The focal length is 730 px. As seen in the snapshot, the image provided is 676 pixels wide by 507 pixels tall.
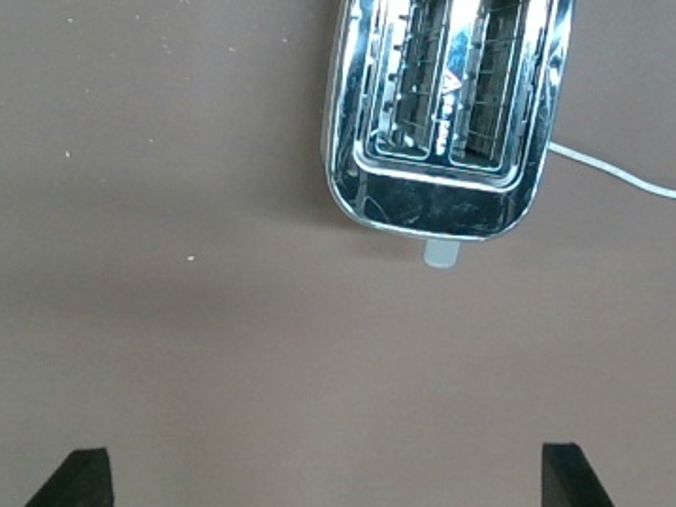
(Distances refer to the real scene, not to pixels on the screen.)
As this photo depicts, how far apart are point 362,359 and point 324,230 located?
132 millimetres

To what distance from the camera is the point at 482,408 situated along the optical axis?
2.409 ft

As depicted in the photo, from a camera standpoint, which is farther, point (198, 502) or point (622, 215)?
point (198, 502)

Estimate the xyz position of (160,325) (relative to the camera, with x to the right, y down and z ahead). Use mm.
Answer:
(-165, 66, 698)

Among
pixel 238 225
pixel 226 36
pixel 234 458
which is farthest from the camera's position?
pixel 234 458

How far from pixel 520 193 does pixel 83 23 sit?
15.92 inches

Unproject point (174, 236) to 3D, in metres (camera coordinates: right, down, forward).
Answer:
(-0.150, -0.016, 0.679)

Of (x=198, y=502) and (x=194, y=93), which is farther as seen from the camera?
(x=198, y=502)

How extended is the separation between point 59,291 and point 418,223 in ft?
1.198

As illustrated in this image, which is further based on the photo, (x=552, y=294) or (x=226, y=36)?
(x=552, y=294)

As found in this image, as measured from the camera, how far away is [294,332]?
27.81 inches

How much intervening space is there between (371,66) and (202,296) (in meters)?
0.310

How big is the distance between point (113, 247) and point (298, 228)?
0.169m

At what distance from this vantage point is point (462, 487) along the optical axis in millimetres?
753

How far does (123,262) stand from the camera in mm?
682

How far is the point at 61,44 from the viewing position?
2.080ft

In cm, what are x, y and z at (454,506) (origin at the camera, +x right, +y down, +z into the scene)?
(12.0, 25.6, 75.7)

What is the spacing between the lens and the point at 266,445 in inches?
28.79

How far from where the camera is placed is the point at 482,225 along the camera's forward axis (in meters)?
0.505

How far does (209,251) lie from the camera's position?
0.684 m

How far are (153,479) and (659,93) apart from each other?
613 millimetres

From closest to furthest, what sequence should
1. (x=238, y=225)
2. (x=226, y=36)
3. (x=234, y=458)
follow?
(x=226, y=36)
(x=238, y=225)
(x=234, y=458)

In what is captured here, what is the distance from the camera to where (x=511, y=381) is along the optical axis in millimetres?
729
